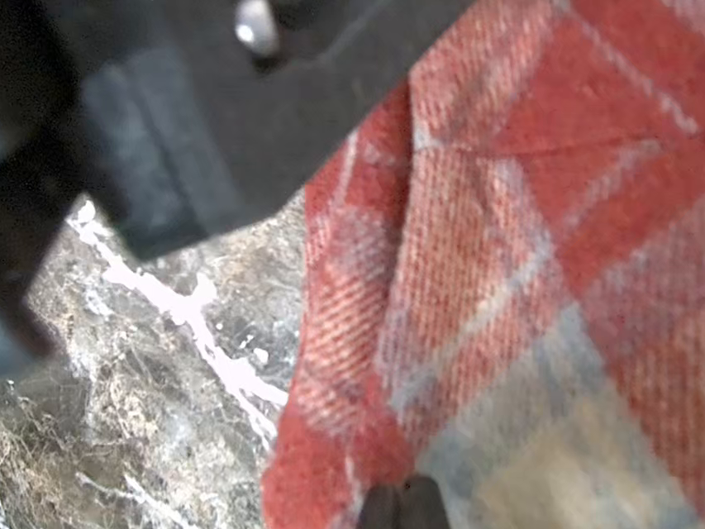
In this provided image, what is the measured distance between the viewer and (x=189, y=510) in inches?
9.13

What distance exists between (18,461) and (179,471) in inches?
5.06

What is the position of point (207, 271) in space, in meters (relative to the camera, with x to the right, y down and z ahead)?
(-0.050, 0.001, 0.203)

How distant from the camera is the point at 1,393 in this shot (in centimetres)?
31.0

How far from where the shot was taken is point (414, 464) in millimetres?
137

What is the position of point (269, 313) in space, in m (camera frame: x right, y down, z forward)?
(-0.026, 0.014, 0.189)

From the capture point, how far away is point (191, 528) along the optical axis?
233 mm

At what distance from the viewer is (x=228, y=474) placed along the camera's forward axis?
0.703ft

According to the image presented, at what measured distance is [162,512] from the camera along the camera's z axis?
24.2 cm

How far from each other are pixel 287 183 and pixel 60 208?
2.3cm

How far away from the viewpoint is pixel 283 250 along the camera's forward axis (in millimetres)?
181

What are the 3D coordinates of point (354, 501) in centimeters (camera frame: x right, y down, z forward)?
(0.1, 3.5, 9.4)

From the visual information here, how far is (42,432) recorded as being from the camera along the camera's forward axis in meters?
0.29

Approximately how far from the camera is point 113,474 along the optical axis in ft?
0.85
